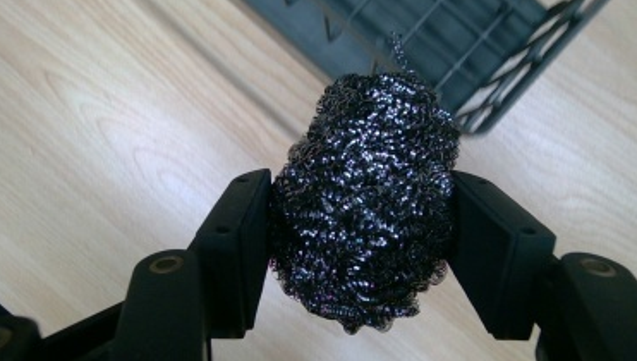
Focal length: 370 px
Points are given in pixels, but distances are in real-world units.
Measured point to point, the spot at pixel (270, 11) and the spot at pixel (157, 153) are 11 centimetres apart.
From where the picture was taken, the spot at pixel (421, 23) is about 19 centimetres away.
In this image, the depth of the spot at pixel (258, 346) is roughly 24 centimetres.
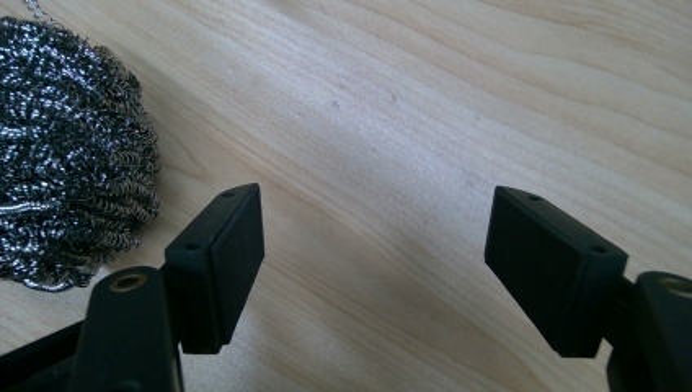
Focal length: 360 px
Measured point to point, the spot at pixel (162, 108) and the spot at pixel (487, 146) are 12 centimetres apart.
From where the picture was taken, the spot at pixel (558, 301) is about 7 centimetres away.
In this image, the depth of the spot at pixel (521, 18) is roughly 14 centimetres.
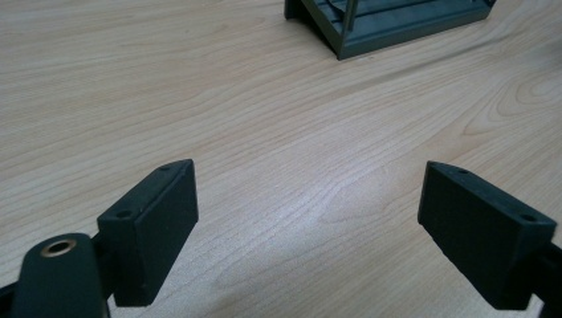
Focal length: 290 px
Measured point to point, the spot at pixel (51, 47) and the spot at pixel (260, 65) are 18 centimetres apart.
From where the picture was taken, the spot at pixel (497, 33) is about 32 centimetres away.
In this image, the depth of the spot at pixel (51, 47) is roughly 24 centimetres.
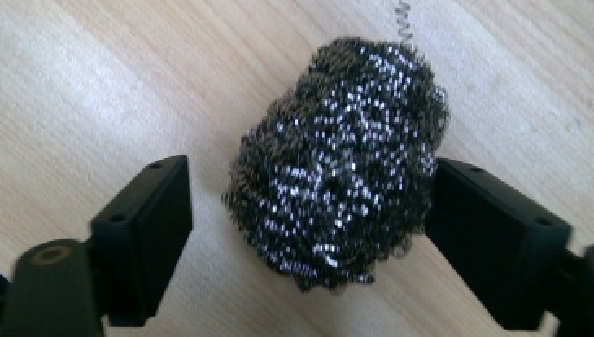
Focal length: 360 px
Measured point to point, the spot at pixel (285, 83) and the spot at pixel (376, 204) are 6 centimetres apart.
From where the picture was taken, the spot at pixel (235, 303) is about 13 centimetres away.
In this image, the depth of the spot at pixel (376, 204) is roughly 8 centimetres.
